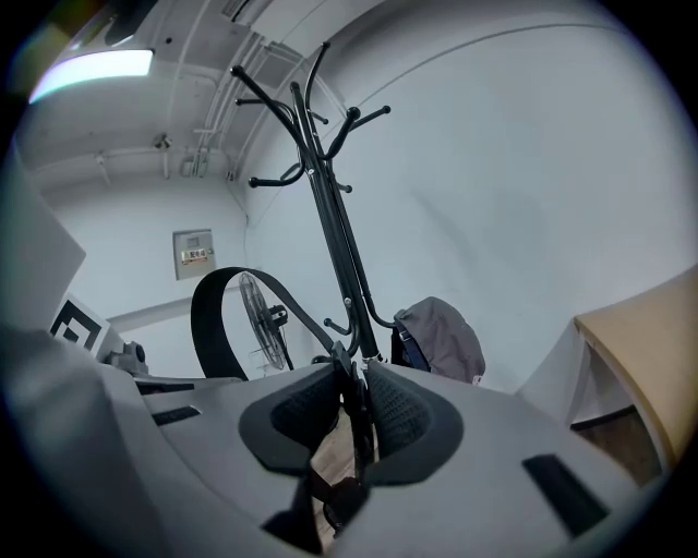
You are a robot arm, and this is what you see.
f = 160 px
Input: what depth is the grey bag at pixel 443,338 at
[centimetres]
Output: The grey bag at pixel 443,338 sits about 25.1 cm away.
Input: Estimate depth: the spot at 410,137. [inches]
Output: The spot at 410,137 sits about 25.7 in away.
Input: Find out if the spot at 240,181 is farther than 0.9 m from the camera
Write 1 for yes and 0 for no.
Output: 1
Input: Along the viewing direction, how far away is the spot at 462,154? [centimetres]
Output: Roughly 53.8 cm.
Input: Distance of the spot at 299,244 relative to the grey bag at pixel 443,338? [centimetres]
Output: I get 129.2 cm.
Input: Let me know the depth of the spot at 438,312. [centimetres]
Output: The camera is 26.9 cm from the spot at 438,312.
